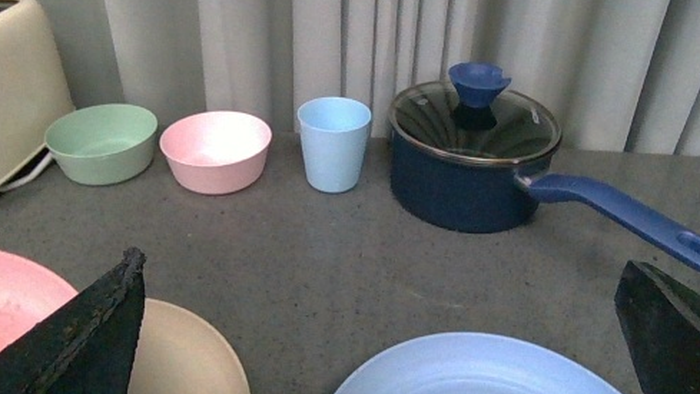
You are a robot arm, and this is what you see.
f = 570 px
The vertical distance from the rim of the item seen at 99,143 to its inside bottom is 3.5 cm.
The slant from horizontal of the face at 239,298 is 0 deg.
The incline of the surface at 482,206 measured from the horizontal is 88 deg.
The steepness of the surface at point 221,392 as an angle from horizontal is 35 deg.
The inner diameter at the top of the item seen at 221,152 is 11.2 cm.
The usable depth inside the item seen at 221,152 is 3.7 cm.
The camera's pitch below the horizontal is 36 deg.
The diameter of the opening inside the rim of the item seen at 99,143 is 11.5 cm.
